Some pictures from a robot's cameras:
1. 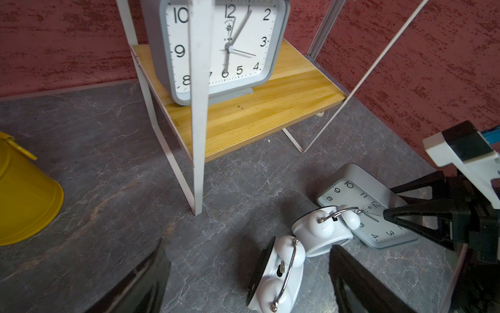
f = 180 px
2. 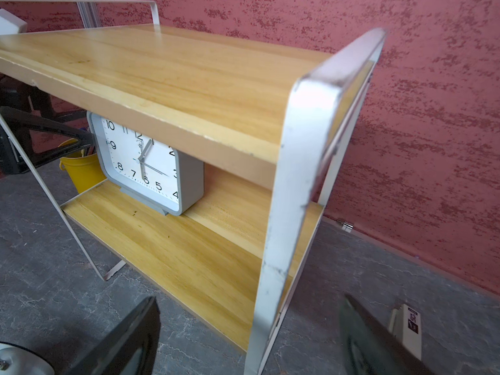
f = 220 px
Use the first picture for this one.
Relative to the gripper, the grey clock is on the right.
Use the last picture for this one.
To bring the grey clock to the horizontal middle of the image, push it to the right.
